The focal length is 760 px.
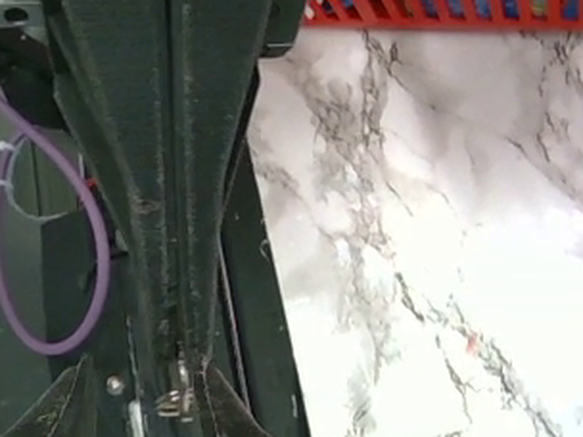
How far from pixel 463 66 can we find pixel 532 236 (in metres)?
0.114

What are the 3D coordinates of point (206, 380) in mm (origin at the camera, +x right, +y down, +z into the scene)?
(-15, 29, 132)

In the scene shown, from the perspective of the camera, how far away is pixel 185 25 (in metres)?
0.131

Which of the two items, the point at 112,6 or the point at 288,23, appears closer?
the point at 112,6

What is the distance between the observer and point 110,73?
0.131 m

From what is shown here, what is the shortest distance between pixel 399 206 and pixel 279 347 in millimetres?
104

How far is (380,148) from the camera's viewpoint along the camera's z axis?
0.456m

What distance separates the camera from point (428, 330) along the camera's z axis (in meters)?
0.400

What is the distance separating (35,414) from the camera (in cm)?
11.0

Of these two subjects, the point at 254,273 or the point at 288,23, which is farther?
the point at 254,273

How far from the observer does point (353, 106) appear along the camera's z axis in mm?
474

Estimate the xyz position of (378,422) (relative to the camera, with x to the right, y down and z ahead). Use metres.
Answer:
(0.044, 0.105, 0.389)

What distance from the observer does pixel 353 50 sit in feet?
1.612

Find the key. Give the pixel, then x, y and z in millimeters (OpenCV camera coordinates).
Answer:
(175, 388), at (-25, 37, 159)

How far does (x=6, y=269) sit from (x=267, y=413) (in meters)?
0.227

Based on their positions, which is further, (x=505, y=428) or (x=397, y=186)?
(x=397, y=186)

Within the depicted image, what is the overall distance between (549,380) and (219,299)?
0.184m

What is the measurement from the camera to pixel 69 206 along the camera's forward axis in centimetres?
51.7
